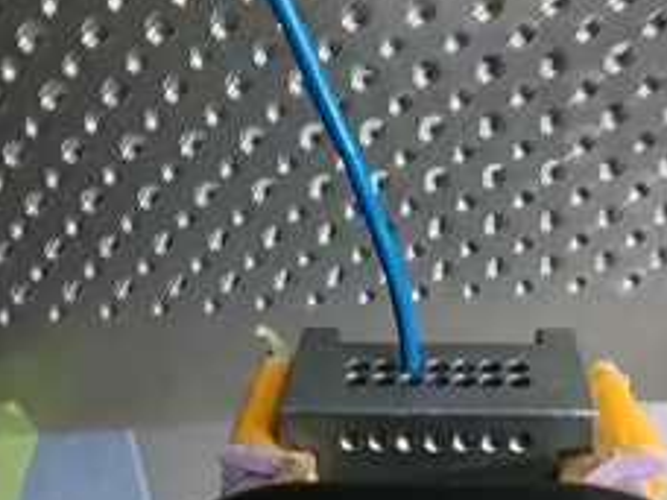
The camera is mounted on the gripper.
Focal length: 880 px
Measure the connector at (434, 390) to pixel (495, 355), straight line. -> 1.1 centimeters
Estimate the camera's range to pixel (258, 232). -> 32.2 centimeters
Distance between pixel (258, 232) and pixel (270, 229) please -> 0.5 centimeters
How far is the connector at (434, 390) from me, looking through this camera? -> 11.9 centimeters
